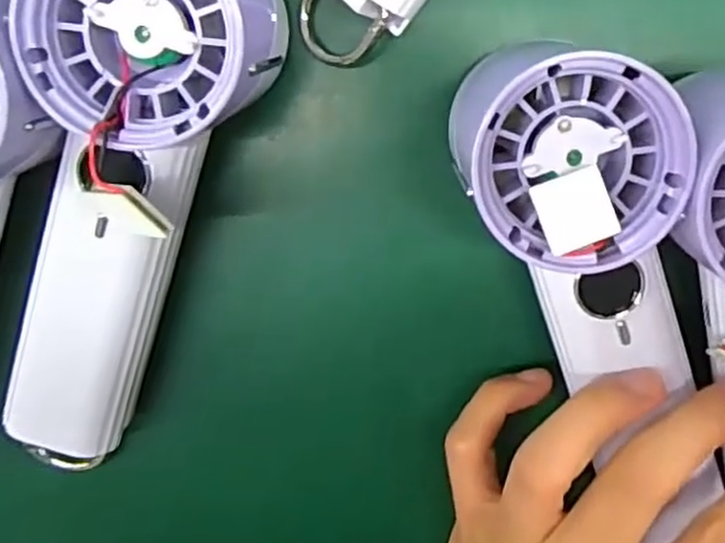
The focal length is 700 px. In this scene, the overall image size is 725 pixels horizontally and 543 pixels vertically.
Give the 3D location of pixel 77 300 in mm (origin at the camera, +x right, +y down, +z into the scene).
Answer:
(-88, 6, 231)

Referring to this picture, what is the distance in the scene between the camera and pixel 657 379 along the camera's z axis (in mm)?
223

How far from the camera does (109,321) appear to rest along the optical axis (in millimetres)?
232

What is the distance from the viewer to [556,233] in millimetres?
195

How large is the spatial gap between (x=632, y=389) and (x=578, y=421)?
2.1 centimetres

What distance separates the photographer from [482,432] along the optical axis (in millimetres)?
251

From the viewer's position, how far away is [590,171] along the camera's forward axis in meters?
0.191

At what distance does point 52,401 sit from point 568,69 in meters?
0.192

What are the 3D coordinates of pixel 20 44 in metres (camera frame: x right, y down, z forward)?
(-0.092, -0.063, 0.191)

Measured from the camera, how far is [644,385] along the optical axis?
0.222 m

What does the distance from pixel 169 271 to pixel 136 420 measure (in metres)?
0.071

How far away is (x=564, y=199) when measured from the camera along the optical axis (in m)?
0.193

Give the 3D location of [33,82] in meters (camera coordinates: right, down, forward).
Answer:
(-0.090, -0.054, 0.195)

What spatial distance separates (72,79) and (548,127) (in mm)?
139

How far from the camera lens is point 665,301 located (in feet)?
0.743

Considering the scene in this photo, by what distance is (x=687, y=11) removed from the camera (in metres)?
0.250
